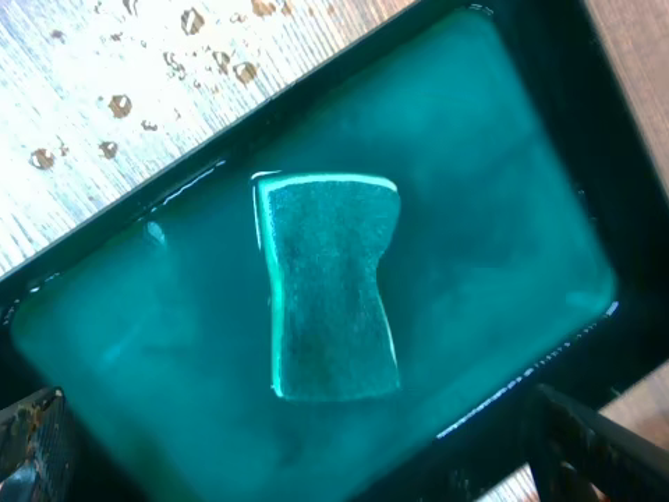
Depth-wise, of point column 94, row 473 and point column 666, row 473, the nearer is point column 666, row 473.
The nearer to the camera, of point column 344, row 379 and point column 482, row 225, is point column 344, row 379.
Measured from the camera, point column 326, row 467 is 0.222m away.
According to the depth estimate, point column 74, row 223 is 0.182m from the camera.
